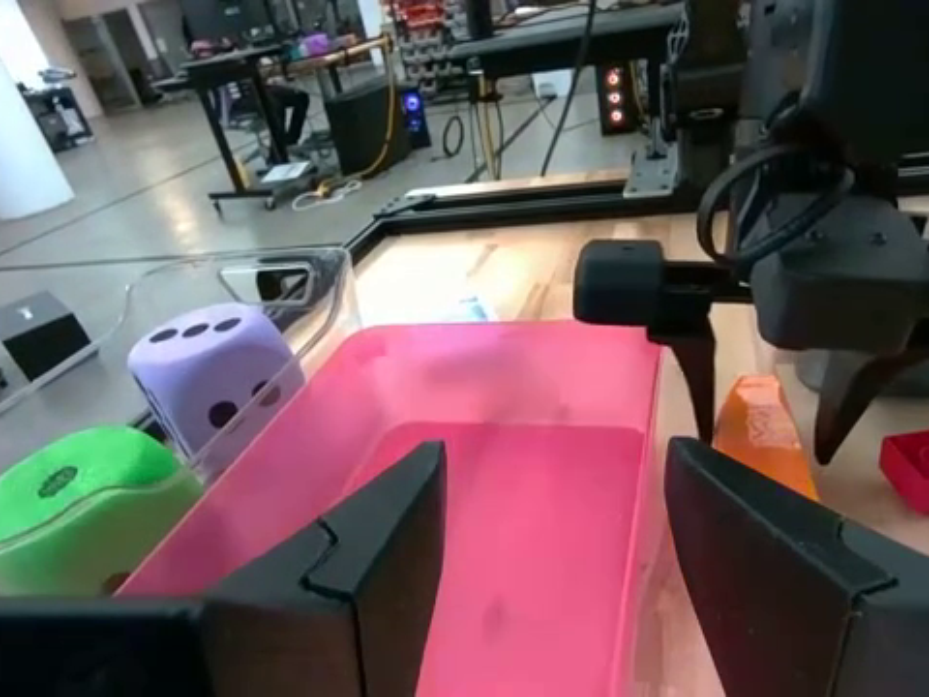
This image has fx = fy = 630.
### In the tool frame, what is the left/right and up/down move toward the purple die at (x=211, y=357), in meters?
Go 0.179 m to the left and 0.069 m down.

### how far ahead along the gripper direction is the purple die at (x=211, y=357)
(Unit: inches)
That'd be 9.5 in.

